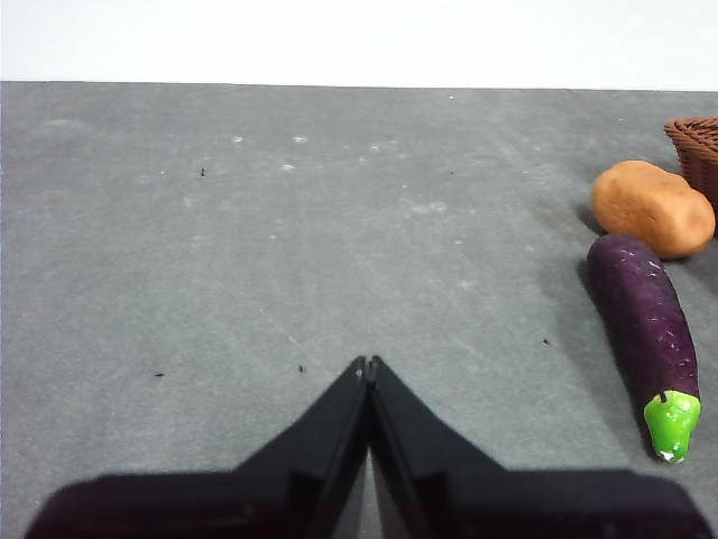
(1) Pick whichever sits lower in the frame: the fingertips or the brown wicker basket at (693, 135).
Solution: The fingertips
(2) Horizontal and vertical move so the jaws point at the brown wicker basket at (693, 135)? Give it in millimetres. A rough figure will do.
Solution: 284 millimetres right and 26 millimetres up
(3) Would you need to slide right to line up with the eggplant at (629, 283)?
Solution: Yes
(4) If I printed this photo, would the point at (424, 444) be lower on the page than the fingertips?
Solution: Yes
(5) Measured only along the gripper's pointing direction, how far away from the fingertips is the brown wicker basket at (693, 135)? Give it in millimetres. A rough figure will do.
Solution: 343 millimetres
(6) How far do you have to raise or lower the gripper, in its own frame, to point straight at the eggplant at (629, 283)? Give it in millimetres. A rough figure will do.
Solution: 41 millimetres down
